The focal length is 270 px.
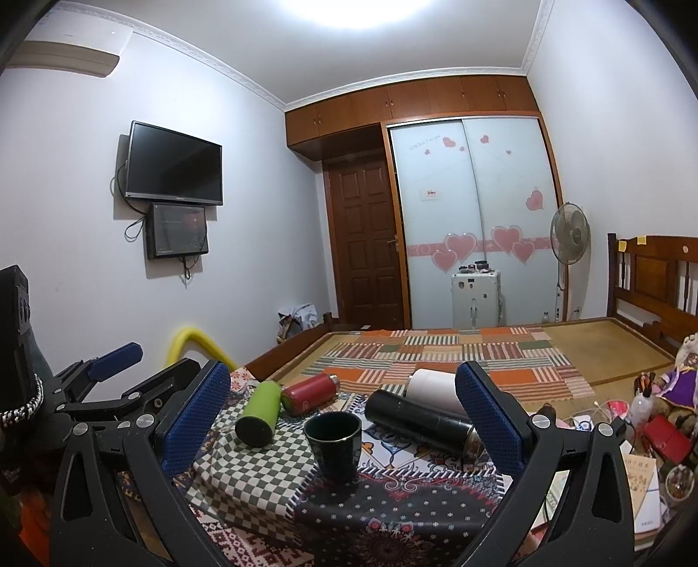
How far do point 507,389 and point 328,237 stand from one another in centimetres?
270.0

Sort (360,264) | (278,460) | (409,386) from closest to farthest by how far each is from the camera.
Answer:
1. (278,460)
2. (409,386)
3. (360,264)

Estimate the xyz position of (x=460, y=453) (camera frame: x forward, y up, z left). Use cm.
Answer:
(28.9, -22.1, -16.1)

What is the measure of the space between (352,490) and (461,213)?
2240mm

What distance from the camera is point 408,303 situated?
235.6cm

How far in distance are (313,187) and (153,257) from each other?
2265 millimetres

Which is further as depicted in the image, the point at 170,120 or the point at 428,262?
the point at 428,262

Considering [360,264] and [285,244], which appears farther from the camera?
[360,264]

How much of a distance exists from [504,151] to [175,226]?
2522 millimetres

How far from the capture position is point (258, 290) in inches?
79.98

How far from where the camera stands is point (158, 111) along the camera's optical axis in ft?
3.503

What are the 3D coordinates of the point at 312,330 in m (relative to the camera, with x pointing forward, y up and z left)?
(1.530, -0.233, 0.166)

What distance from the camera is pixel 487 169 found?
1.898m

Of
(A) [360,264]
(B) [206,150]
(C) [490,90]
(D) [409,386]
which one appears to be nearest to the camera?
(D) [409,386]

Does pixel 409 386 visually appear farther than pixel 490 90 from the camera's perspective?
No

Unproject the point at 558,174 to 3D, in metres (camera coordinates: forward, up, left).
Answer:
(1.604, 0.993, -1.881)

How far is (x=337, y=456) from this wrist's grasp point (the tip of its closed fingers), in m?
0.223

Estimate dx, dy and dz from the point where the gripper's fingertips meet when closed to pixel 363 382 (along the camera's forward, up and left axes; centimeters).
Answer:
(86.8, -32.1, -8.4)

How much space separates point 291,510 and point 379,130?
2.778 m

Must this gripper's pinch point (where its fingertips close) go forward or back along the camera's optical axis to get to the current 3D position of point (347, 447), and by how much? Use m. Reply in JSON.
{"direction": "forward", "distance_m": 0.151}

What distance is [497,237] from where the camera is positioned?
1.971 meters

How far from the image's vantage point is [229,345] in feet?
5.537

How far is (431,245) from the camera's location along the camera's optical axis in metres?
2.217

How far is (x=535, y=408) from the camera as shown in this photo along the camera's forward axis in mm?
596

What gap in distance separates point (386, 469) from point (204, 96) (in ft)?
7.342

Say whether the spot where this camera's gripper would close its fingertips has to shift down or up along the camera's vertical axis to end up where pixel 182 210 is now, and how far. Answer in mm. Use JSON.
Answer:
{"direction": "up", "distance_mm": 477}

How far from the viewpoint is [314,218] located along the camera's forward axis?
9.961ft
